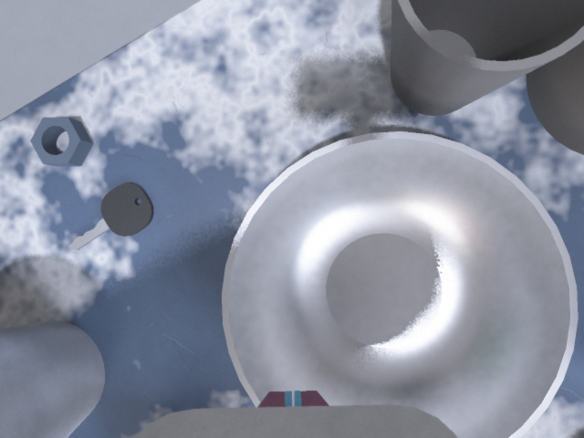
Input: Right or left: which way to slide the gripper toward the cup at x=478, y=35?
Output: right
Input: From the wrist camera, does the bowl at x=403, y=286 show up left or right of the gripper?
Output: right
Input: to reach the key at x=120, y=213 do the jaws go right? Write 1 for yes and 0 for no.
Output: 0
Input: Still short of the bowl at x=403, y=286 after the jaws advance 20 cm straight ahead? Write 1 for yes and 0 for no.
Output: 0
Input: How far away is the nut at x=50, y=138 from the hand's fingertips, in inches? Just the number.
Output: 8.0
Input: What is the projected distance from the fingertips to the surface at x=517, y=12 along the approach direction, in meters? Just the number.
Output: 0.050
